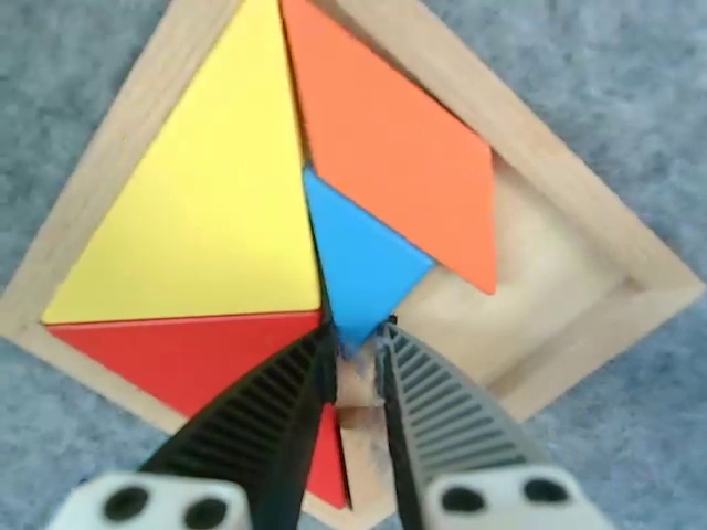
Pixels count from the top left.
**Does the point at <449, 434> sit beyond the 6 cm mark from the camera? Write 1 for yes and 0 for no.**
1

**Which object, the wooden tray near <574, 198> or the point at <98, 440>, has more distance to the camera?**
point at <98, 440>

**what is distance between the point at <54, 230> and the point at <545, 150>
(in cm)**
11.1

